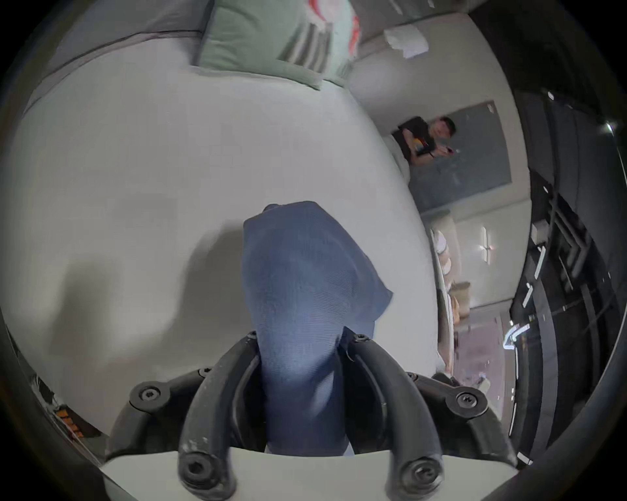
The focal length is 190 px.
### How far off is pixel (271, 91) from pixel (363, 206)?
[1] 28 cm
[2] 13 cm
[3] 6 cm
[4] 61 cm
[1] 28 cm

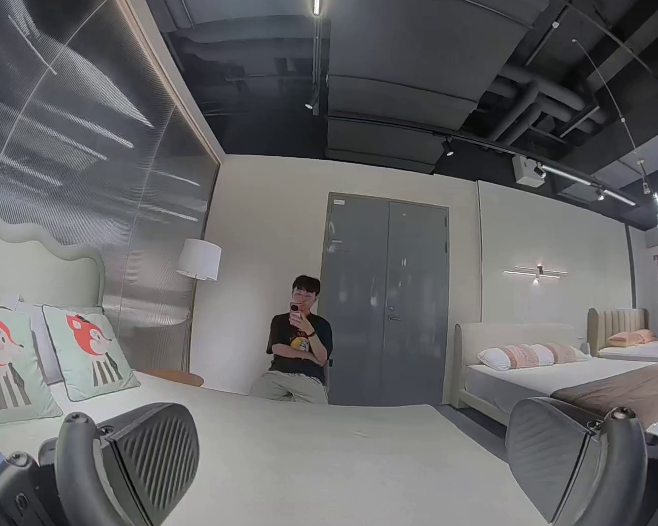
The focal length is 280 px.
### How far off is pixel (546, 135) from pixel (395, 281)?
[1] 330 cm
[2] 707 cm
[1] 330 cm

